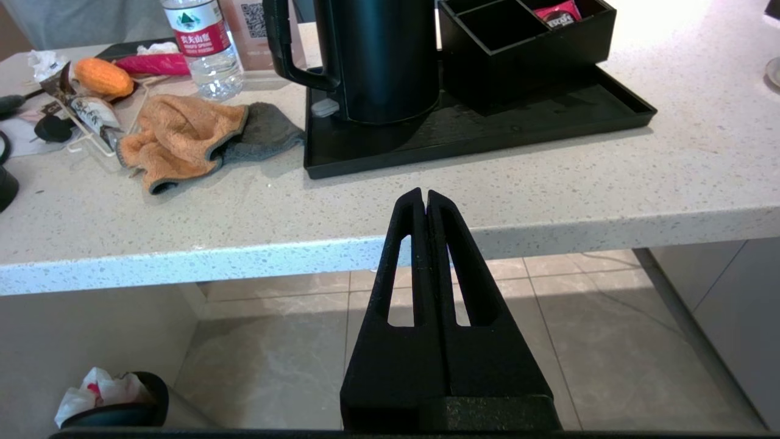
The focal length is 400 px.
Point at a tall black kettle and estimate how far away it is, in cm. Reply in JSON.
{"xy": [378, 78], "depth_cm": 42.0}
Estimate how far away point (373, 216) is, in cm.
35.8
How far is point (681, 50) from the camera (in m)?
0.516
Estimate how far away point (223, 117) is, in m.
0.424
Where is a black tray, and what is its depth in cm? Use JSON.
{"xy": [583, 107], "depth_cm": 44.2}
